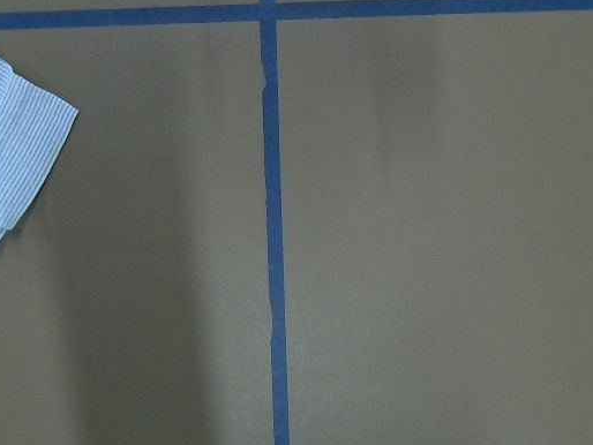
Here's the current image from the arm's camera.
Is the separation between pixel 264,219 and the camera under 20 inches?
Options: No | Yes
Yes
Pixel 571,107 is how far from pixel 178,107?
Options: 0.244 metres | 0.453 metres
0.244 metres
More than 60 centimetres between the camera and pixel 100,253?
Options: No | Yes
No
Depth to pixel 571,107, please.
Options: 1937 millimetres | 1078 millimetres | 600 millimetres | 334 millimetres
334 millimetres
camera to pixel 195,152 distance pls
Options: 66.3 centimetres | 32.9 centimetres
32.9 centimetres
